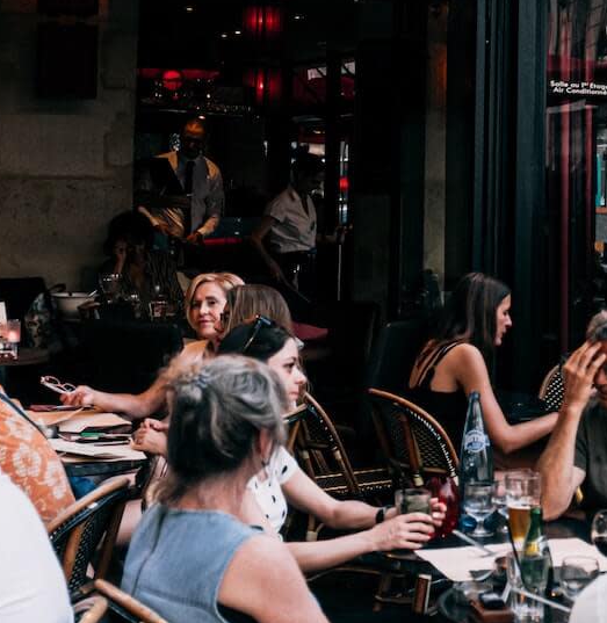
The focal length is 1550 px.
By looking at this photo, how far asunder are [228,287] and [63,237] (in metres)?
4.49

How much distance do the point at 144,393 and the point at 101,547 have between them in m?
2.46

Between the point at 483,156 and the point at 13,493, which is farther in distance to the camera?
the point at 483,156

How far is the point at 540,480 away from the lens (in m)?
4.45

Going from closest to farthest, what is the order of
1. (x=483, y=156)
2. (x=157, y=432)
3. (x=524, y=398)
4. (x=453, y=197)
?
(x=157, y=432), (x=524, y=398), (x=483, y=156), (x=453, y=197)

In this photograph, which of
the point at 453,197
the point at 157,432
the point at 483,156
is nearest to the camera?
the point at 157,432

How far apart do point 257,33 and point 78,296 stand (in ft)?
17.7

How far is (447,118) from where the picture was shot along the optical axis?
11082 millimetres

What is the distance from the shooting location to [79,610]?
12.7ft

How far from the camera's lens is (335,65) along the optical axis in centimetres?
1465

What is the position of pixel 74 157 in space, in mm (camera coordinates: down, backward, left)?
(-1069, -10959, 1587)

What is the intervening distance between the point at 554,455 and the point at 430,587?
609 millimetres

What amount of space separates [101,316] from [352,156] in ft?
11.6

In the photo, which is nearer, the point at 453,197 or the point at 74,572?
the point at 74,572

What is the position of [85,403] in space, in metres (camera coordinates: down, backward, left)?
(0.37, -6.31, 0.88)

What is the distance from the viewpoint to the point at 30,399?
980 centimetres

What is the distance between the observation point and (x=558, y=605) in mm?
3508

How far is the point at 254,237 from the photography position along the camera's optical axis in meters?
12.6

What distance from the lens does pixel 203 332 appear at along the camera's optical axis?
647cm

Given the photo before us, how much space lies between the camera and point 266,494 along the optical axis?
4.60 meters

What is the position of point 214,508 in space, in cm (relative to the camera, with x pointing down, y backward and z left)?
(42, -325, 19)

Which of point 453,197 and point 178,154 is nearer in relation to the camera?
point 453,197

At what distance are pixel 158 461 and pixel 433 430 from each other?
3.77 ft
